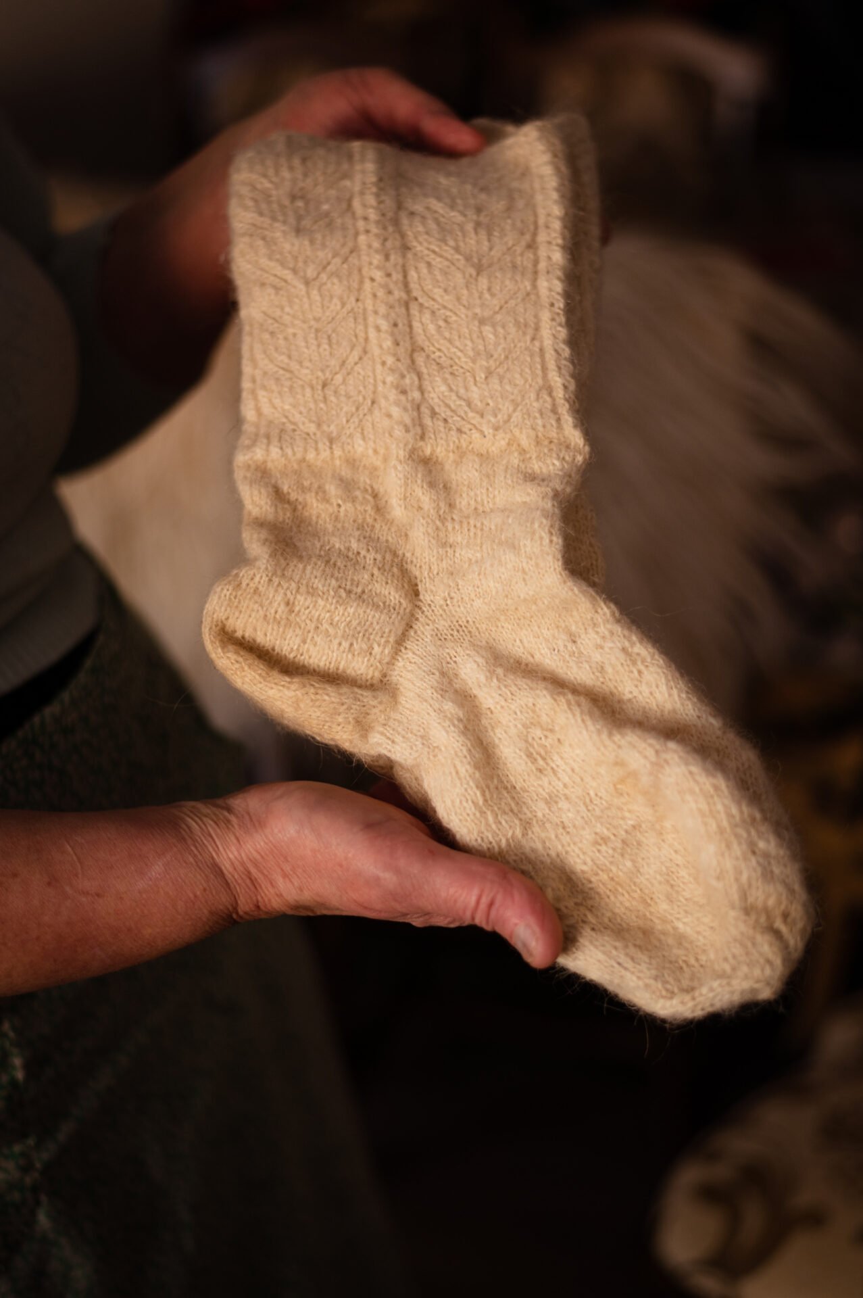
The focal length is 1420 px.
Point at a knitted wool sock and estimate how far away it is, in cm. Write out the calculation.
Pixel: (476, 554)
Opposite edges: (301, 139), (678, 1015)
Apparent size = √((678 − 301)² + (1015 − 139)²) = 954 px
Physical size ≈ 38.0 cm
Distance = focal length × physical size ÷ apparent size = 1420 × 38.0 ÷ 954 = 56.6 cm
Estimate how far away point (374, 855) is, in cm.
48.9
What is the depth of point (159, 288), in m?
0.67
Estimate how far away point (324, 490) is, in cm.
57.7
